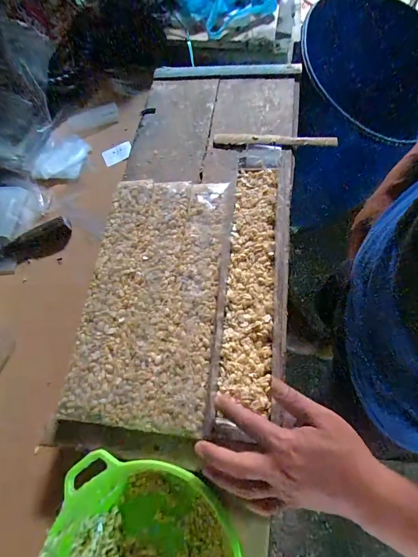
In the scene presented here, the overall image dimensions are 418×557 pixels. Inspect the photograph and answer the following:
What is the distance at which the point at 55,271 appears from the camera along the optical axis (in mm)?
573

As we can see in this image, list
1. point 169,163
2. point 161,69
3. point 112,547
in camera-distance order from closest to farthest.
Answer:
1. point 112,547
2. point 169,163
3. point 161,69

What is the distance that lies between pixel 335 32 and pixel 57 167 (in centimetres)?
95.6

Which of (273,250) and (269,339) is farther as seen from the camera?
(273,250)

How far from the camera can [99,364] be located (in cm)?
41.0

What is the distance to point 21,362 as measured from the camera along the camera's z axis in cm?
50.8

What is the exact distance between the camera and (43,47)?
64.1 cm

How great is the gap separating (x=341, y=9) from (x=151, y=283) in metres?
1.068

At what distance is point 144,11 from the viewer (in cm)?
74.5

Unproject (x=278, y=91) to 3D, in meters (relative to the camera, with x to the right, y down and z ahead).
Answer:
(0.141, -0.378, 0.630)

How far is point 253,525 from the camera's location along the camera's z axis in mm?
399

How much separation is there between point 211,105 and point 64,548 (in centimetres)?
73.4

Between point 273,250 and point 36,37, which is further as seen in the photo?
point 36,37

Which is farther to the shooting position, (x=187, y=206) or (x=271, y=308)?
(x=187, y=206)

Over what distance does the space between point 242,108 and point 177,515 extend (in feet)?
2.256

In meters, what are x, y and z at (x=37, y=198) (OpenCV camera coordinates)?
(-0.341, -0.158, 0.618)

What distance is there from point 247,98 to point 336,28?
0.629 metres

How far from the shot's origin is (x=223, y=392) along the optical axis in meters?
0.374

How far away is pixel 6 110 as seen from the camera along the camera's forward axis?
660 mm

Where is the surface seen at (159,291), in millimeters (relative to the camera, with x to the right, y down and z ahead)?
(-70, 19, 440)

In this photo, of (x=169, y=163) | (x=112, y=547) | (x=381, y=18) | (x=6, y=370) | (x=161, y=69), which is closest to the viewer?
(x=112, y=547)

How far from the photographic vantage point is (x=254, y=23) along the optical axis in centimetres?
73.4

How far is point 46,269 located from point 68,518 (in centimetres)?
39.2
